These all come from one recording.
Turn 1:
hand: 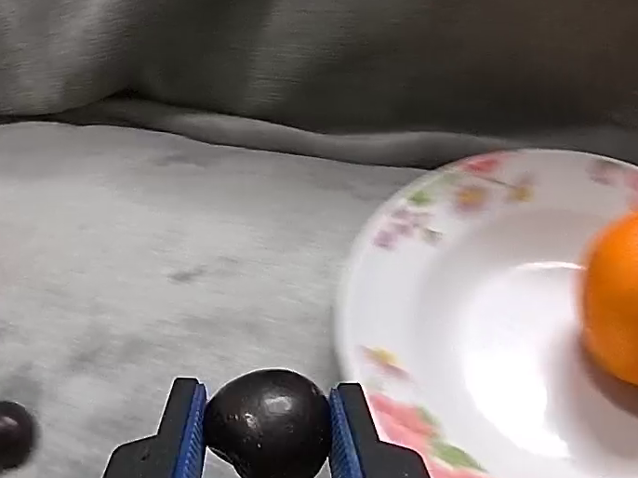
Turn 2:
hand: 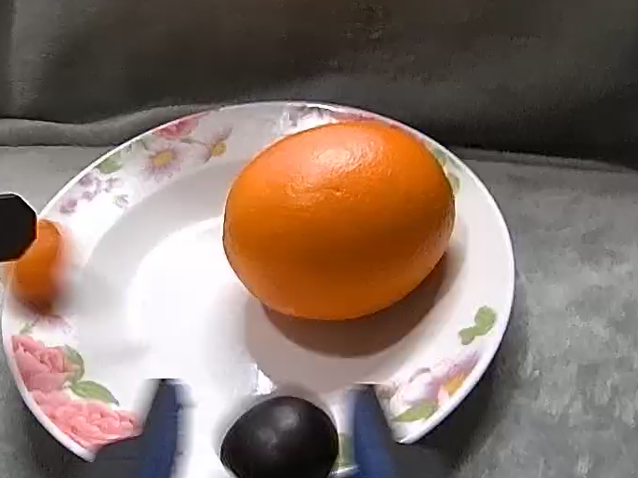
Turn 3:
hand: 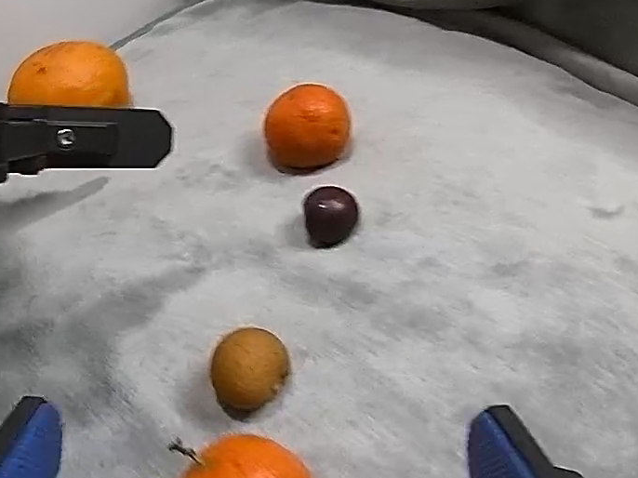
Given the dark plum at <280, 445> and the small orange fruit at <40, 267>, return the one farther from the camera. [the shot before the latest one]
small orange fruit
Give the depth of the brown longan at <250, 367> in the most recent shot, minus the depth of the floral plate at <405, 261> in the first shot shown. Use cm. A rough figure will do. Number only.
-5
